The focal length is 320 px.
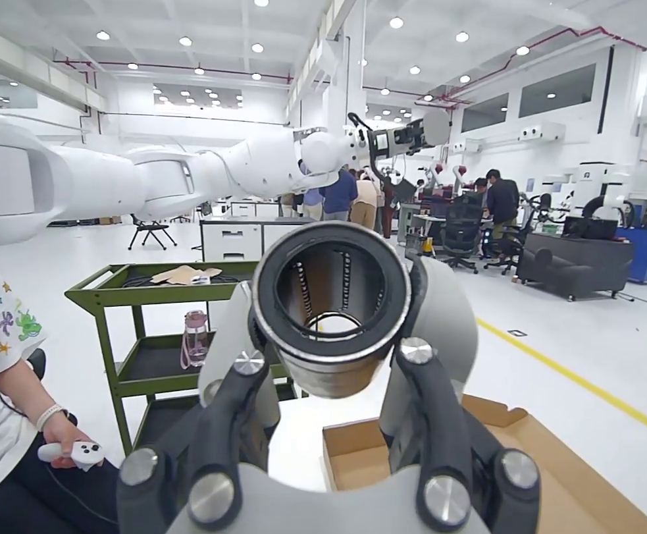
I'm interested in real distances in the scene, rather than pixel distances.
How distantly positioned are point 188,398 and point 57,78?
760.4 centimetres

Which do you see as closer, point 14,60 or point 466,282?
point 466,282

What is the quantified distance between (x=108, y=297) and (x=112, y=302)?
1.9 cm

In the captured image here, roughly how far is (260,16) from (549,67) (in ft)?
16.454

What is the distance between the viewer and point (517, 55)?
212.18 inches

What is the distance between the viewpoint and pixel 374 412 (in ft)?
2.232

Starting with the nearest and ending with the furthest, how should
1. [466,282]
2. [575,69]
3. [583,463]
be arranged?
[583,463] < [466,282] < [575,69]

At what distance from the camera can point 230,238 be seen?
6.407 feet

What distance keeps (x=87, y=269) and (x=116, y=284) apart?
346.9 cm

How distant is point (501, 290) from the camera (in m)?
3.397

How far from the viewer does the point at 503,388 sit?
169.0 cm

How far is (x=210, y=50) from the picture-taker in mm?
6037

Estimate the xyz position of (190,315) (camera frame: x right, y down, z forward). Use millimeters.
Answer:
(-503, 185, 1201)

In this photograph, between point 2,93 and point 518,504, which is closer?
point 518,504

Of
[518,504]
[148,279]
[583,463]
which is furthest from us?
[148,279]

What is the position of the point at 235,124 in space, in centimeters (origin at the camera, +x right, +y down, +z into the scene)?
(-185.7, -293.8, 676.1)

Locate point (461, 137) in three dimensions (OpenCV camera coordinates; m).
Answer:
(2.874, -2.729, 6.554)

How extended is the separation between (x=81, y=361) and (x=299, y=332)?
99.62 inches

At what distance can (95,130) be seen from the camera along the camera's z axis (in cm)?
669.3

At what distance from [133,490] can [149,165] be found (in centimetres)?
56.3

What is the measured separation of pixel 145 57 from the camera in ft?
20.766

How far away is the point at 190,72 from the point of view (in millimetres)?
6661

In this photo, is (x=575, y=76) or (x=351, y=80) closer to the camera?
(x=351, y=80)
